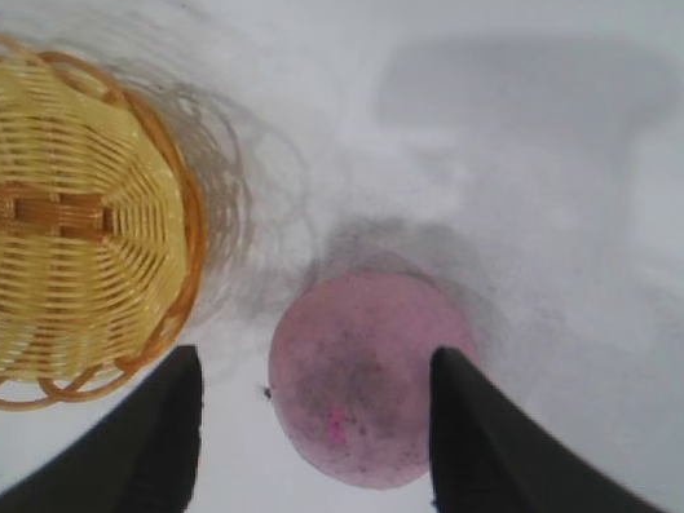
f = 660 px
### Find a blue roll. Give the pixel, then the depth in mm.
not in view

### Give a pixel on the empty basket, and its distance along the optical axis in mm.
(30, 217), 236 mm

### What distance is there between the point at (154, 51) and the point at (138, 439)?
approx. 177 mm

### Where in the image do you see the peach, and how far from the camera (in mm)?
(369, 376), 177 mm

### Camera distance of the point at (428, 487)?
approx. 226 mm

